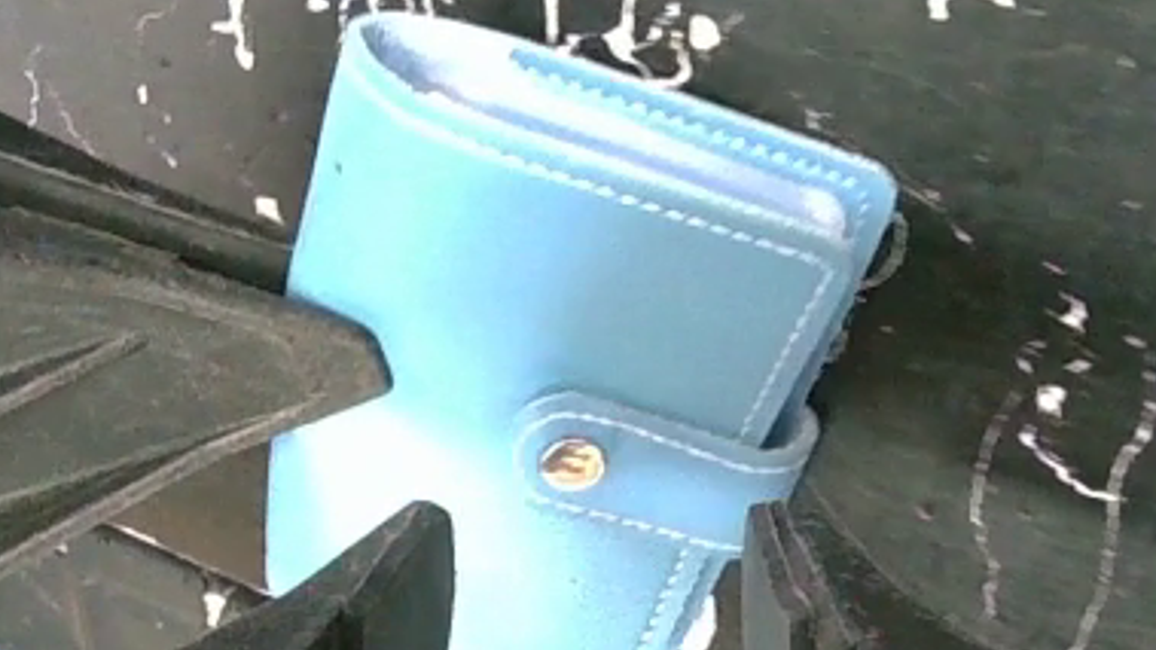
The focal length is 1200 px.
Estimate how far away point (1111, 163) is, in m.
0.16
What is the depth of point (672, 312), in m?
0.16
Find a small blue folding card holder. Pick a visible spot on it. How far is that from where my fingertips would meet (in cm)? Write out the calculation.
Where the fingertips would meet: at (595, 522), depth ≈ 14.9 cm
Small blue folding card holder: at (602, 270), depth ≈ 15.9 cm
Forward = object depth − fingertip depth = 15.9 − 14.9 = 1.0 cm
Right of the fingertips ≈ 0.0 cm
Down from the fingertips ≈ -3.2 cm
Total distance = √(forward² + right² + down²) = √(1.0² + 0.0² + (-3.2)²) = 3.4 cm
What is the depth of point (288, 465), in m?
0.20
